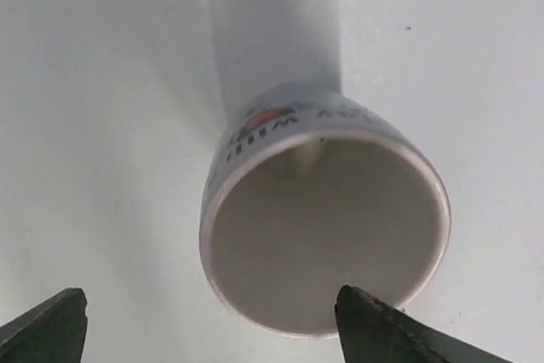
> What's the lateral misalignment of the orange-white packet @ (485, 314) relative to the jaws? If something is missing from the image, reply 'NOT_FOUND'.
NOT_FOUND
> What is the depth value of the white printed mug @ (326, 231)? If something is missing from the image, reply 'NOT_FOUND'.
17.5 cm
